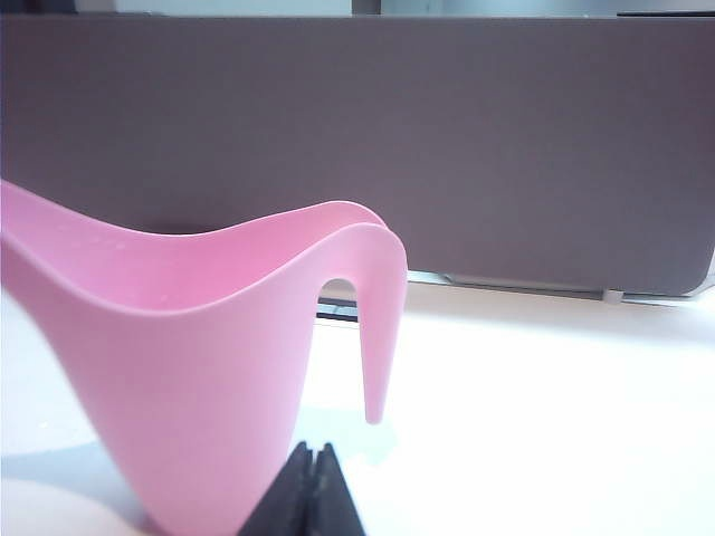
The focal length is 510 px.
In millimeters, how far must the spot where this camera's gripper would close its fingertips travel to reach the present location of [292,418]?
229

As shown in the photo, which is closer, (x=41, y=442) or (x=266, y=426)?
(x=266, y=426)

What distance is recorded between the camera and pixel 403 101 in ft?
2.07

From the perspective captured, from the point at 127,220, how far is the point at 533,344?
615mm

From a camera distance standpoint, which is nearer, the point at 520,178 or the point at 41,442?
the point at 41,442

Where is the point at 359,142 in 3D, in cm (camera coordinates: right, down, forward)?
(-0.6, -16.3, 66.5)

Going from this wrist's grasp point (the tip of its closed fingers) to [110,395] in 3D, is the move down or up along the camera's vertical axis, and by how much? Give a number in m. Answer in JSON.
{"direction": "down", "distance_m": 0.026}

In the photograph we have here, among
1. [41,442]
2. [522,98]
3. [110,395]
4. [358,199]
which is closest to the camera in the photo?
[110,395]

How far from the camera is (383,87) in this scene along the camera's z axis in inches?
24.78

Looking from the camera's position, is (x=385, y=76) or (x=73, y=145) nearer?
(x=385, y=76)

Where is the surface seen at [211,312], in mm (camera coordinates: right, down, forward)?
(-73, 22, 243)

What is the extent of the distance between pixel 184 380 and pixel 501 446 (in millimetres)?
287

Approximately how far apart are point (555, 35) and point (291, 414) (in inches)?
19.89

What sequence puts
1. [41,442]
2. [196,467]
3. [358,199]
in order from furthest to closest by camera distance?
[358,199]
[41,442]
[196,467]

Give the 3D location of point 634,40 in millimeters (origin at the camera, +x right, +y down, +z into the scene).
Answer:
(295, -247, 557)

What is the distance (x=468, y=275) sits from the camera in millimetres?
719

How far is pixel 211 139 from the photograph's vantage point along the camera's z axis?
701mm

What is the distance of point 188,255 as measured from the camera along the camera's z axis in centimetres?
33.7

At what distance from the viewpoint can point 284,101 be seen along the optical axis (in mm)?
660

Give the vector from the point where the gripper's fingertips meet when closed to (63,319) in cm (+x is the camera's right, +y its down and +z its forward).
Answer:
(-12.6, -1.3, 13.4)

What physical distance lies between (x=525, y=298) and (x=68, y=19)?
2.345ft

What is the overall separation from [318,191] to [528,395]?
383 mm

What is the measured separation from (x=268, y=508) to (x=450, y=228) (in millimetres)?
634

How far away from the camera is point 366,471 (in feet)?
1.31

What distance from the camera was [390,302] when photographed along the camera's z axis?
0.32m

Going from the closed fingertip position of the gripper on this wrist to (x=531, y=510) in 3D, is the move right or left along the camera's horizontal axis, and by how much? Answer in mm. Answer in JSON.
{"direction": "right", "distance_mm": 129}

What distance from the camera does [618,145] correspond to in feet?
2.00
